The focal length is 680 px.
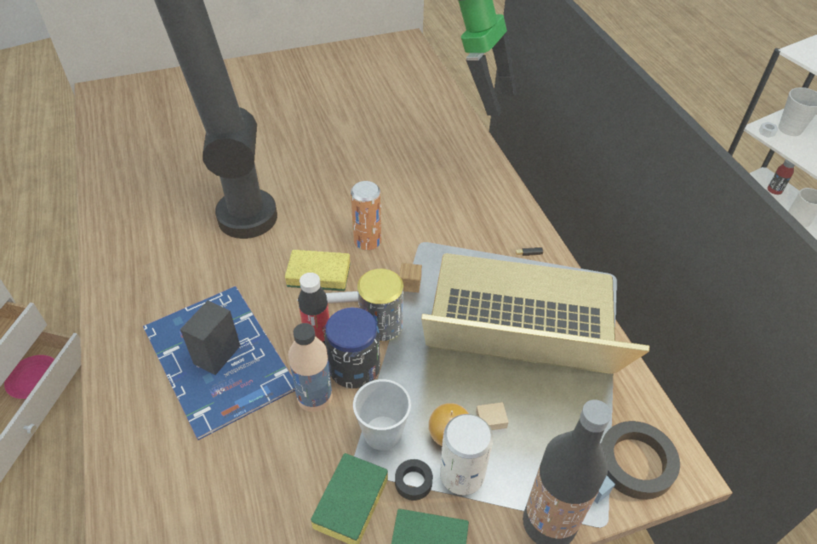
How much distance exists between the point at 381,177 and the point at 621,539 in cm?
116.3

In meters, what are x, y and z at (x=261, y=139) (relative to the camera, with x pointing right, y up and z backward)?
(-0.327, 0.295, -1.522)

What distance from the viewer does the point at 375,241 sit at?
50.66 inches

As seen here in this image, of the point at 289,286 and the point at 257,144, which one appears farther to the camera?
the point at 257,144

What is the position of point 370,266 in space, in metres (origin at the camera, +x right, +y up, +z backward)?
(-0.071, 0.010, -1.274)

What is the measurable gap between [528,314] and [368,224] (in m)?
0.328

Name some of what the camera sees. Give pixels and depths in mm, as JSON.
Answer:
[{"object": "plug", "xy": [530, 252], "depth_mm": 1290}, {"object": "box", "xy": [210, 337], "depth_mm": 1044}]

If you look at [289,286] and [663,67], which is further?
[663,67]

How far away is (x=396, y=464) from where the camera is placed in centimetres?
101.1

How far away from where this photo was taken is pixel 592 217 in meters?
1.716

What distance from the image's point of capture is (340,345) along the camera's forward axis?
3.332 feet

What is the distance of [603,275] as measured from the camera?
4.094ft

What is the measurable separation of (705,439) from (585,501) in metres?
0.790

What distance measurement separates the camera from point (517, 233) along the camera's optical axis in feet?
4.388

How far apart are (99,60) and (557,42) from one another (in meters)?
1.109

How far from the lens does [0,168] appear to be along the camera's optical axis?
2.777 m

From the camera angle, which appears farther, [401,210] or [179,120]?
[179,120]

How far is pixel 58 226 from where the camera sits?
2562 millimetres
